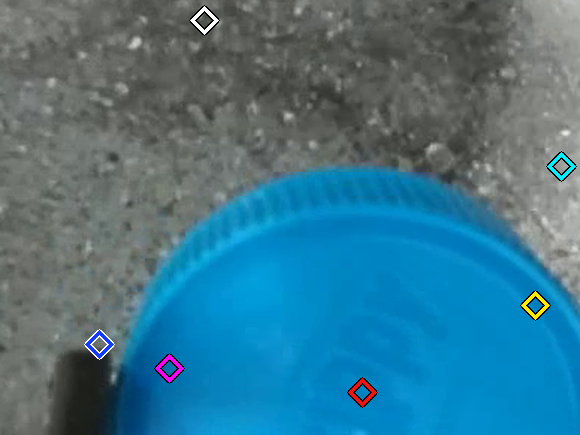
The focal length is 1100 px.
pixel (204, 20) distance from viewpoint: 23 cm
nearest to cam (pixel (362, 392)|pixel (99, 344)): Pixel (362, 392)
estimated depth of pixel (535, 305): 15 cm
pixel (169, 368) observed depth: 15 cm
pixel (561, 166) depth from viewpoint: 24 cm
